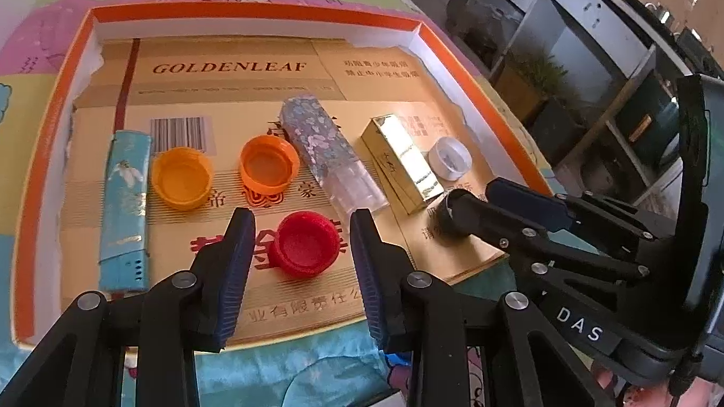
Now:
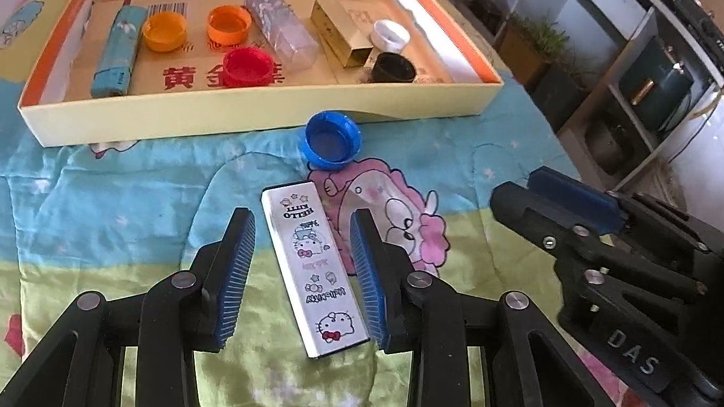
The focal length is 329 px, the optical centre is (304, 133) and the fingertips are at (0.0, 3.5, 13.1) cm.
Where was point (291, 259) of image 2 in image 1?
out of view
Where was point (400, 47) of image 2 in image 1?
[462, 174]
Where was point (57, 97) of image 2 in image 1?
[53, 283]
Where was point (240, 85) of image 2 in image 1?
[301, 274]
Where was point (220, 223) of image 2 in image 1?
out of view
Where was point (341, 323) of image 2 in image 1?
out of view
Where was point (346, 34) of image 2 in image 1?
[411, 171]
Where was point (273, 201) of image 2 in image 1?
out of view
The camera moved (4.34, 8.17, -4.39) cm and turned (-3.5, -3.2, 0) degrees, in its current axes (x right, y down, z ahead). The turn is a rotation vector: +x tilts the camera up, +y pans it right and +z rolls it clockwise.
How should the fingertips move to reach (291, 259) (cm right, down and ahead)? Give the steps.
Same point in image 1: out of view, so can't triangulate
Depth: about 12.7 cm
Right of the camera: about -0.5 cm
Down from the camera: about 5.1 cm
From the fingertips = (right, down, depth) - fingertips = (-0.5, 5.1, 12.7) - (0.0, 3.5, 13.1) = (-0.5, 1.6, -0.4) cm
Between the fingers? maybe
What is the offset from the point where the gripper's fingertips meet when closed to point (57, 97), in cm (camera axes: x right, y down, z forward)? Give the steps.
Same point in image 1: (53, 283)
Lens distortion: too large to triangulate
Depth: about 15.6 cm
Right of the camera: about -15.0 cm
Down from the camera: about -2.1 cm
From the fingertips = (right, down, depth) - fingertips = (-15.0, -2.1, 15.6) - (0.0, 3.5, 13.1) = (-15.0, -5.6, 2.5) cm
Between the fingers? no
